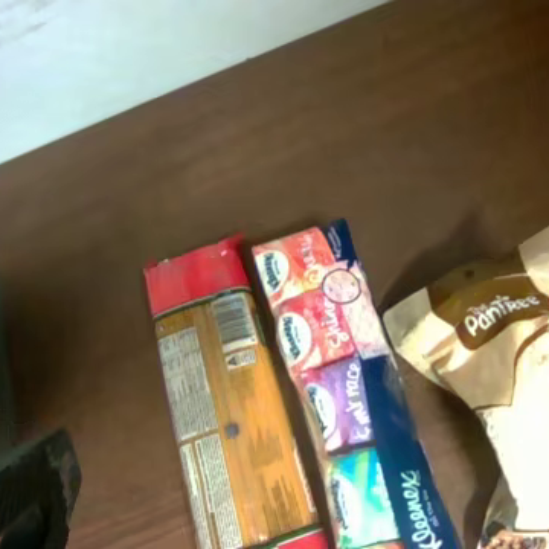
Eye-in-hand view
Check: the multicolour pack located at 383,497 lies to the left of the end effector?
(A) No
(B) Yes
(A)
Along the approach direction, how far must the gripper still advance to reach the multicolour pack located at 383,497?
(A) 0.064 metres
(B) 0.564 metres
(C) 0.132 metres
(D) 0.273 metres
(C)
